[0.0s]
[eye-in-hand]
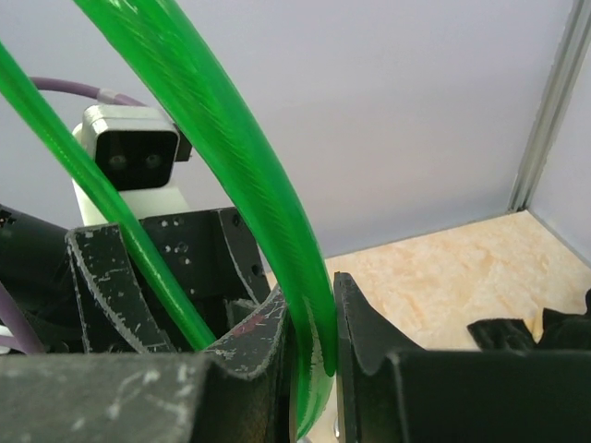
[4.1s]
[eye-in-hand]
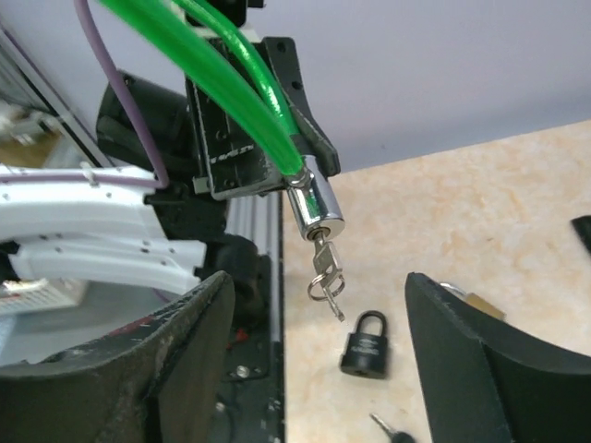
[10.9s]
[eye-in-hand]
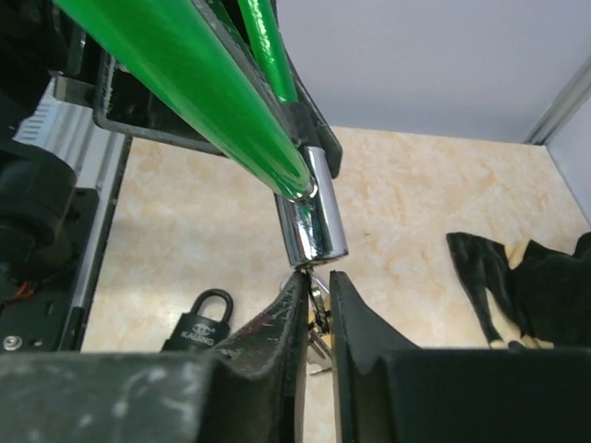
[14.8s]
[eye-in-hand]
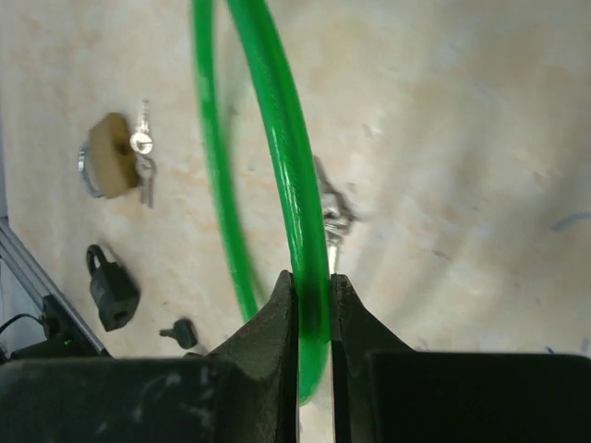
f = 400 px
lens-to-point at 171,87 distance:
31.2 cm
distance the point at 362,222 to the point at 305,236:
10.1 cm
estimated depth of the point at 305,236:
12.0 cm
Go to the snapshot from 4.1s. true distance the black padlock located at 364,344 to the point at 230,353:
18.5 cm
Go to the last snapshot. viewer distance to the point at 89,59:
39.2 cm
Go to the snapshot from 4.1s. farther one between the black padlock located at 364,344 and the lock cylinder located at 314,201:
The black padlock
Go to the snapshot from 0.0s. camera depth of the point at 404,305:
62.4 cm
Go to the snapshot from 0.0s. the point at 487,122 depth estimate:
67.7 cm
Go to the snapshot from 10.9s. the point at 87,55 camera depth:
16.1 cm
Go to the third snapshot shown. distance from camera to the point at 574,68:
62.9 cm
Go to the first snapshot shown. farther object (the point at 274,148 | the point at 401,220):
The point at 401,220
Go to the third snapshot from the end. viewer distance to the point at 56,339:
66.2 cm
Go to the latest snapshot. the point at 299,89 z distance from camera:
22.9 cm
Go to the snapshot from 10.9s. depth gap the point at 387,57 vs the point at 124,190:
8.5 cm
